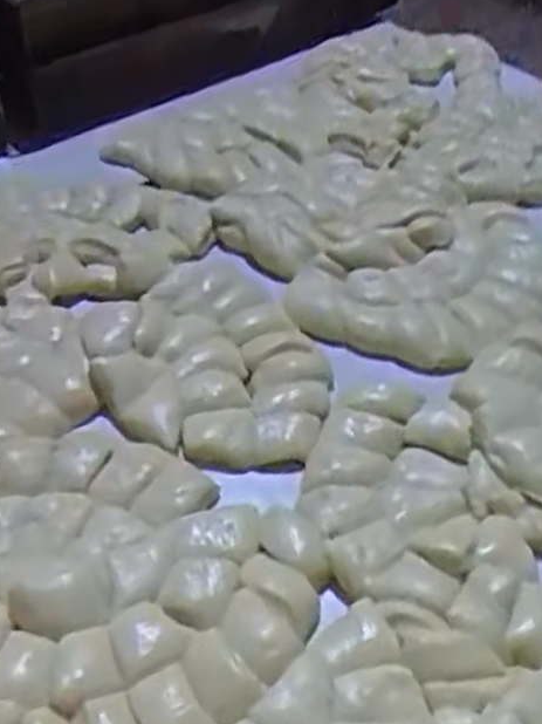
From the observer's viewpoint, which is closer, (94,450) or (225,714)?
(225,714)

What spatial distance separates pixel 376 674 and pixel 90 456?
19.7 centimetres

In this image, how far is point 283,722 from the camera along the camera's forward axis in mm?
411

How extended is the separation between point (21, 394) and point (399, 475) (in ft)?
0.740

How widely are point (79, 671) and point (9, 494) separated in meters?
0.116

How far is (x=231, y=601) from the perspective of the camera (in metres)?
0.451

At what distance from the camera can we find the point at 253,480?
0.525m

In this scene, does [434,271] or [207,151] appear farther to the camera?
[207,151]

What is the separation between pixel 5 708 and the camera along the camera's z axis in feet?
1.338

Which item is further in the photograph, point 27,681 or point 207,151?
point 207,151

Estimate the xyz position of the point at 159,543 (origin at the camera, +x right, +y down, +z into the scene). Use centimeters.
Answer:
(-5.8, 9.4, 47.4)

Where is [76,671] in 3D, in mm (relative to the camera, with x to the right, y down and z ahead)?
(-89, 143, 419)

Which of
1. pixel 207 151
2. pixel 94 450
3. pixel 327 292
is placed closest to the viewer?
pixel 94 450

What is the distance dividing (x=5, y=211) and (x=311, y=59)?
0.347 meters

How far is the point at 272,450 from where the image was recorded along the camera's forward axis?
0.532m

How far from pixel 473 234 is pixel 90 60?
0.338 metres

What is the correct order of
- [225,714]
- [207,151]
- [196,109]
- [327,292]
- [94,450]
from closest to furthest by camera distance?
[225,714] → [94,450] → [327,292] → [207,151] → [196,109]

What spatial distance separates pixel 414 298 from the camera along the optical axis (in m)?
0.624

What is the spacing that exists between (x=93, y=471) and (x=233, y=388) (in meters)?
0.106

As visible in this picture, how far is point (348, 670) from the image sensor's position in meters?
0.431

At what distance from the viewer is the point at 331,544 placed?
48.0 centimetres

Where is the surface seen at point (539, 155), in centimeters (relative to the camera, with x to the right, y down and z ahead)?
(21.6, -16.6, 74.7)

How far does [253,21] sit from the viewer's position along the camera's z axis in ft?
2.768
